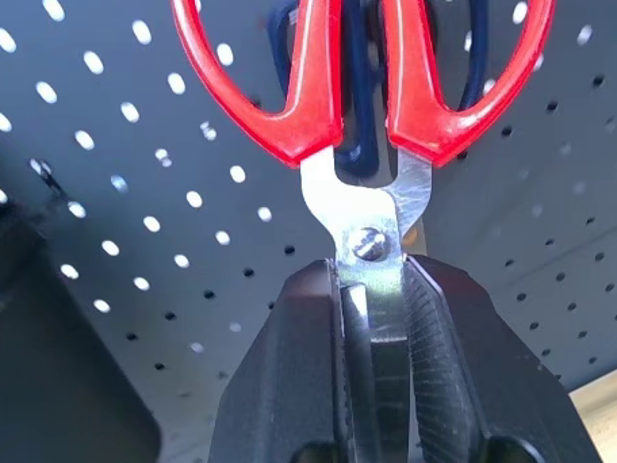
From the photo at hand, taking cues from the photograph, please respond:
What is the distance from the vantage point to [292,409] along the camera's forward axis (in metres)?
0.062

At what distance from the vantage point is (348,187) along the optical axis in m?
0.098

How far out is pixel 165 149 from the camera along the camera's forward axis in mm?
226

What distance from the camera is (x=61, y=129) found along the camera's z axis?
8.54 inches

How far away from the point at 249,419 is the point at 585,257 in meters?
0.293

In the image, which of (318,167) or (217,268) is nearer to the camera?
(318,167)

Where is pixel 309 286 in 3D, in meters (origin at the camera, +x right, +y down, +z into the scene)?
(0.000, 0.009, 0.086)

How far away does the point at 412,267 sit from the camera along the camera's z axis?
92 mm

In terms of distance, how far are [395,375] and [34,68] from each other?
0.187 m

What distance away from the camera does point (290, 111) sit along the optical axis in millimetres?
96

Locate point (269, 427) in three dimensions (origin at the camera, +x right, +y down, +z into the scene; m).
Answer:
(-0.004, 0.022, 0.061)

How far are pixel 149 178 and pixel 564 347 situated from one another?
275mm

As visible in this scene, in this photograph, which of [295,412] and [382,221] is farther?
[382,221]

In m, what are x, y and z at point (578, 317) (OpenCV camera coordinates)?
(0.169, 0.054, 0.327)

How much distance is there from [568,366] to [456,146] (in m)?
0.307

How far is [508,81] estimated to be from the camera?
3.76 inches

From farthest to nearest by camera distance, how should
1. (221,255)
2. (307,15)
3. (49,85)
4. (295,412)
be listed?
(221,255)
(49,85)
(307,15)
(295,412)

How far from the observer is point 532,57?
0.312ft

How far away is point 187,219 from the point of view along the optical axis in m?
0.246

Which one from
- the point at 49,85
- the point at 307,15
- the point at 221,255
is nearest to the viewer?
the point at 307,15

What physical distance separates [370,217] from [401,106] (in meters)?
0.021

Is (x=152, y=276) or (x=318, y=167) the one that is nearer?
(x=318, y=167)

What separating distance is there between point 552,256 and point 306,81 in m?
0.251
